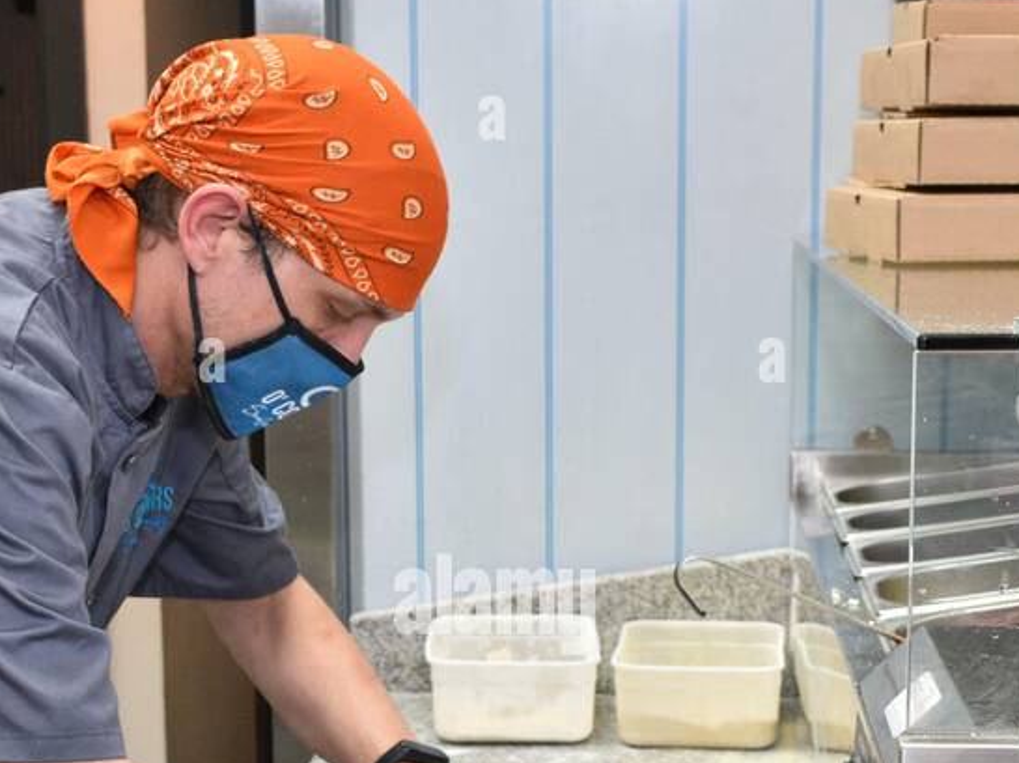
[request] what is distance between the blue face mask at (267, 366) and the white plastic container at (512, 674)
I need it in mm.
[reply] The distance from the blue face mask at (267, 366) to the white plastic container at (512, 674) is 823 mm.
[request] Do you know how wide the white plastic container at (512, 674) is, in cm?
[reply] The physical width of the white plastic container at (512, 674) comes out to 15.2 cm.
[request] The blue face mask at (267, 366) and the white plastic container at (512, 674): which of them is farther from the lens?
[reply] Depth comparison of the blue face mask at (267, 366) and the white plastic container at (512, 674): the farther is the white plastic container.
